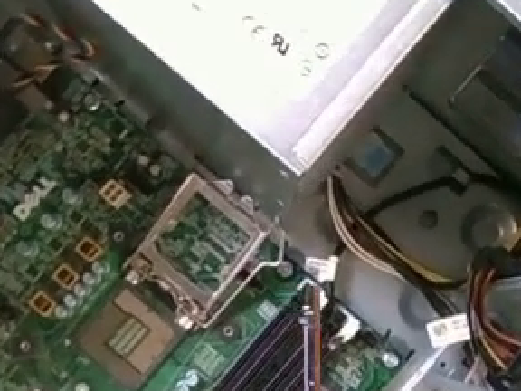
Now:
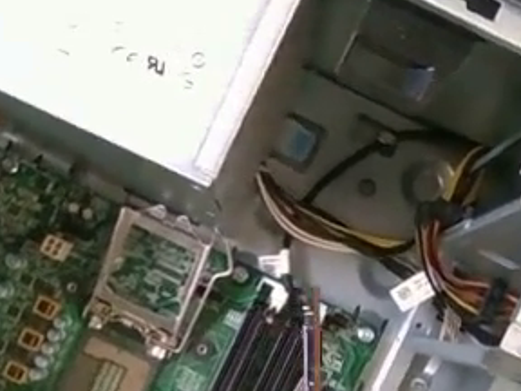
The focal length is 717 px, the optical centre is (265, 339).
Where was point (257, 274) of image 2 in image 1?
[301, 273]
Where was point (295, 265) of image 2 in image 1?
[340, 274]
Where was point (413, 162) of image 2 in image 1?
[479, 206]
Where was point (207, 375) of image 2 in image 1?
[226, 357]
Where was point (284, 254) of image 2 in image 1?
[333, 261]
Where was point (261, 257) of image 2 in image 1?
[309, 258]
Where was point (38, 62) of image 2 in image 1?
[167, 10]
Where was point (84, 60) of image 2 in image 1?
[211, 20]
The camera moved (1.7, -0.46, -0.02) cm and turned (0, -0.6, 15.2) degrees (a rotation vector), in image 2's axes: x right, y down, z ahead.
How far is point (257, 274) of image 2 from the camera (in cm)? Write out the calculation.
Same point in image 1: (301, 273)
Lens distortion: small
Without the rotation = (301, 273) rotated by (0, 0.6, -15.2) degrees = (290, 265)
Disparity in x = 290 - 257 = 33 px
Pixels from centre = 290 - 265 = 25 px
Depth = (focal length * move right - pixels from centre * move ahead) / disparity = (717 * 1.7 - 25 * (-0.02)) / 33 = (1218.9 - (-0.5)) / 33 = 1219.4 / 33 = 37.0 cm
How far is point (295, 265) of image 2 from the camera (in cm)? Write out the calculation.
Same point in image 1: (340, 274)
Lens distortion: small
Without the rotation = (340, 274) rotated by (0, 0.6, -15.2) degrees = (328, 256)
Disparity in x = 328 - 295 = 33 px
Pixels from centre = 328 - 265 = 63 px
Depth = (focal length * move right - pixels from centre * move ahead) / disparity = (717 * 1.7 - 63 * (-0.02)) / 33 = (1218.9 - (-1.26)) / 33 = 1220.16 / 33 = 37.0 cm
